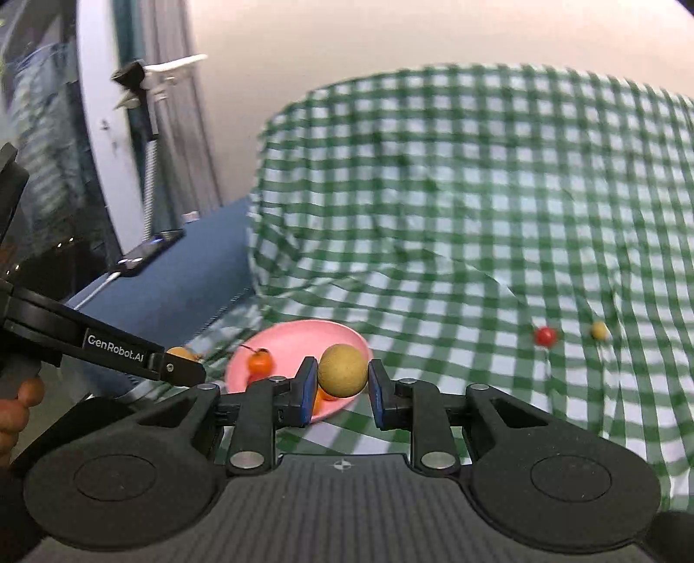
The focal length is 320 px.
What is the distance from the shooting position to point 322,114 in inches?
28.74

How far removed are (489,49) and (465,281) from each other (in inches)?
24.13

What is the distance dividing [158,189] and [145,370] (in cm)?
95.0

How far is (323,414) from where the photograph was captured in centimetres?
34.3

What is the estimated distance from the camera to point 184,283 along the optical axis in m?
0.475

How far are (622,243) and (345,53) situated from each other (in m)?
0.852

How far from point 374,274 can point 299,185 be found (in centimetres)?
29.1

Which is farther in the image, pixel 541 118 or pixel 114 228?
pixel 114 228

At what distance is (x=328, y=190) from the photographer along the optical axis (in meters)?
0.742

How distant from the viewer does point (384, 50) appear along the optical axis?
0.704 metres

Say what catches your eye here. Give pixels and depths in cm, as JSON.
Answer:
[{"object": "pink plate", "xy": [304, 338], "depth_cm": 49.2}]

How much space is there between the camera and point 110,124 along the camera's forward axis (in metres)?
0.839

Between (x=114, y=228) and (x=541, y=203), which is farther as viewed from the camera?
(x=114, y=228)

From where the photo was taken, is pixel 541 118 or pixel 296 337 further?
pixel 541 118

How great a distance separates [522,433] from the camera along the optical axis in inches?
2.38

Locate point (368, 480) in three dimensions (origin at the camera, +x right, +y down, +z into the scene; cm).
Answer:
(0.4, 3.5, 5.2)

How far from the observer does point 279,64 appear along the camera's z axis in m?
0.839

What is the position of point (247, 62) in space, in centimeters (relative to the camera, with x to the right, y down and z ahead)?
(-33.3, -77.5, 87.0)
